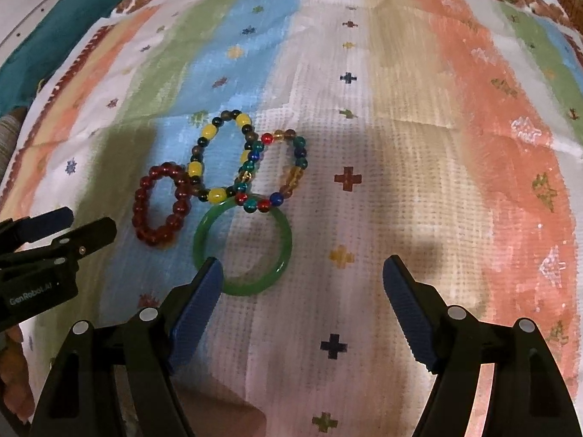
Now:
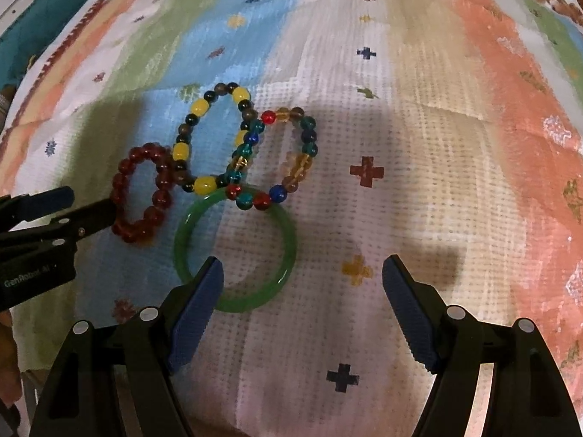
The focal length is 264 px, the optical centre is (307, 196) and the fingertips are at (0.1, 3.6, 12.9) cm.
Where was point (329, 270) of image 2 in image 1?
[318, 258]
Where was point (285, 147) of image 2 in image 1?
[281, 163]
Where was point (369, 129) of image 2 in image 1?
[349, 144]
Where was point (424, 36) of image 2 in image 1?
[399, 57]
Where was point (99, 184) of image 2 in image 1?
[121, 198]
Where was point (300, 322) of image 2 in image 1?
[297, 301]
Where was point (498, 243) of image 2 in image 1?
[465, 232]
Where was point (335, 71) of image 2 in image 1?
[321, 96]
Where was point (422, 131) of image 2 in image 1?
[394, 143]
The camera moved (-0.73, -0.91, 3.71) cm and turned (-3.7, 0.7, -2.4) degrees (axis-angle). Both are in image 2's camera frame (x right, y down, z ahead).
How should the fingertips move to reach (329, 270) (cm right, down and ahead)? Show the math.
Match in image 1: (318, 258)
Lens distortion: small
Without the rotation = (318, 258) rotated by (3.7, -0.7, 2.4) degrees = (312, 241)
Parallax in y = 241 − 270 = -29 px
Pixels from centre = 241 − 196 = 45 px
Depth = (focal length × move down − pixels from centre × move ahead) ÷ parallax = (264 × (-0.91) − 45 × 3.71) ÷ (-29) = (-240.24 − 166.95) ÷ (-29) = -407.19 ÷ (-29) = 14.0 cm
Right of the camera = (x − centre x) × depth ÷ focal length = (329 − 307) × 14.0 ÷ 264 = 1.2 cm
Down from the camera = (y − centre y) × depth ÷ focal length = (270 − 196) × 14.0 ÷ 264 = 3.9 cm
From the fingertips = (right, down, depth) − fingertips = (1.2, 3.9, 14.0) − (0.1, 3.6, 12.9) = (1.1, 0.3, 1.1) cm
Is that point where the fingertips would close? maybe
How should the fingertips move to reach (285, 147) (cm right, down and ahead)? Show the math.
Match in image 1: (281, 163)
Lens distortion: small
Without the rotation = (281, 163) rotated by (3.7, -0.7, 2.4) degrees = (279, 144)
Parallax in x = 279 − 285 = -6 px, too small to triangulate
Depth ≈ 16.2 cm
Right of the camera = (x − centre x) × depth ÷ focal length = (285 − 307) × 16.2 ÷ 264 = -1.3 cm
Down from the camera = (y − centre y) × depth ÷ focal length = (147 − 196) × 16.2 ÷ 264 = -3.0 cm
From the fingertips = (right, down, depth) − fingertips = (-1.3, -3.0, 16.2) − (0.1, 3.6, 12.9) = (-1.4, -6.6, 3.3) cm
Is that point where the fingertips would close? no
